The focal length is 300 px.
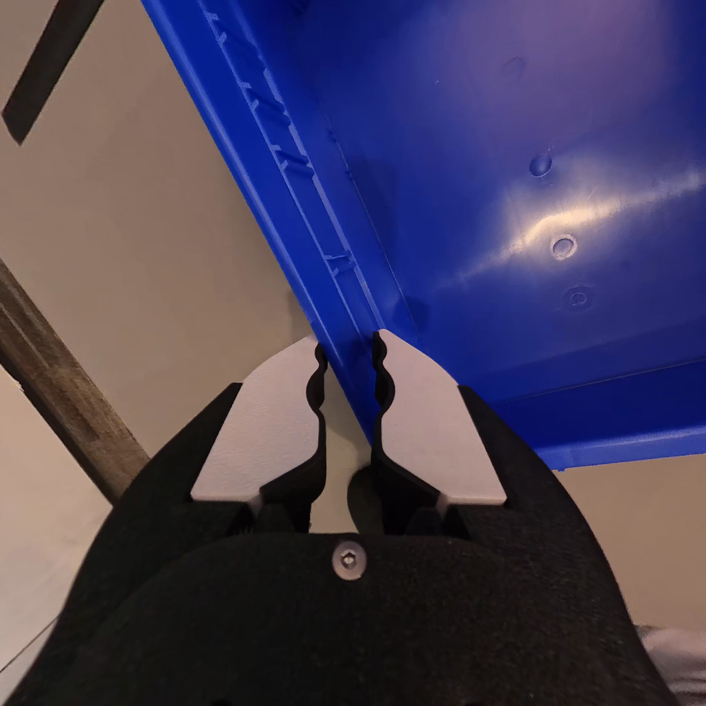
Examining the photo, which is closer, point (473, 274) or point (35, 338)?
point (473, 274)

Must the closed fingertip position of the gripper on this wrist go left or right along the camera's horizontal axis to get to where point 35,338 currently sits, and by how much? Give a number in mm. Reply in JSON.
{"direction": "left", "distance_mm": 1788}

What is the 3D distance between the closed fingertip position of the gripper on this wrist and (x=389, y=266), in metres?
0.069

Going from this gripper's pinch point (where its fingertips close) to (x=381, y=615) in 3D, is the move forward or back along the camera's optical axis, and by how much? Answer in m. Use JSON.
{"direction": "back", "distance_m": 0.101}

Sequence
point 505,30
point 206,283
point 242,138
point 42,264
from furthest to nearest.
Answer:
point 42,264 > point 206,283 > point 505,30 > point 242,138

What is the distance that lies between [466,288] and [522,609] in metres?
0.163

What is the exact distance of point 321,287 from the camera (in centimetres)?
12.2

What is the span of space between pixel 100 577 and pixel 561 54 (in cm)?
23.3

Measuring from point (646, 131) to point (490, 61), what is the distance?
0.253ft

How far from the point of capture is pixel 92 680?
0.123 feet

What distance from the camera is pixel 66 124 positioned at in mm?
232

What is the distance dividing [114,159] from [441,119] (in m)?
0.246

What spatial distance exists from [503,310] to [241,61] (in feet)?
0.569

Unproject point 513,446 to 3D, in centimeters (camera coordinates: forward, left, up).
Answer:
(7.5, -4.1, -2.4)

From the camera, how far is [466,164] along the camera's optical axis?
158 millimetres

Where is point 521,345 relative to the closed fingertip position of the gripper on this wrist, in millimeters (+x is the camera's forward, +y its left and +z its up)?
(38, -105, -3)

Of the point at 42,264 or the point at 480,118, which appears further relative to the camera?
the point at 42,264

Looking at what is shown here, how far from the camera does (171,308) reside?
271 mm

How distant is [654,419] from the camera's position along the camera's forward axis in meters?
0.143

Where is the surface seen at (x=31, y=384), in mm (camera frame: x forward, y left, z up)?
(1875, 2036, -201)

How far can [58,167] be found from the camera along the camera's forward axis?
9.86 inches

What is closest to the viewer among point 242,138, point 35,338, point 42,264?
point 242,138

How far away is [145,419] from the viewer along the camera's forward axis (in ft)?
1.151

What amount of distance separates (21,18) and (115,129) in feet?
0.304

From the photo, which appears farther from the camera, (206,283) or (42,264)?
(42,264)

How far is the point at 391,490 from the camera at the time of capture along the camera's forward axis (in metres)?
0.072

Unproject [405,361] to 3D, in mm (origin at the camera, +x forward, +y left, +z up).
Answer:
(106, -19, -3)
